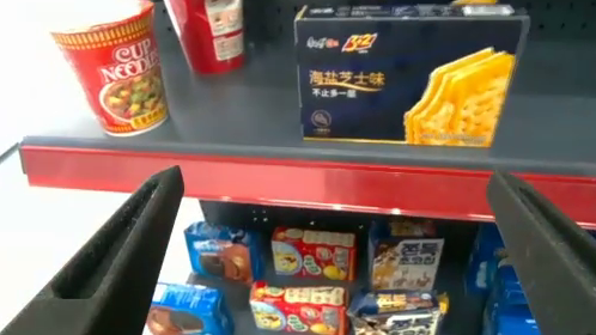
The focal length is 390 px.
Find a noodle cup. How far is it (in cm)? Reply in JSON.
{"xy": [110, 61], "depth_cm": 33.0}
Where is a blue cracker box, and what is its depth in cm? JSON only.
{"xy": [406, 73], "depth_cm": 30.2}
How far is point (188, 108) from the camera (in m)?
0.412
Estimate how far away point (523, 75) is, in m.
0.416
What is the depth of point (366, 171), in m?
0.327
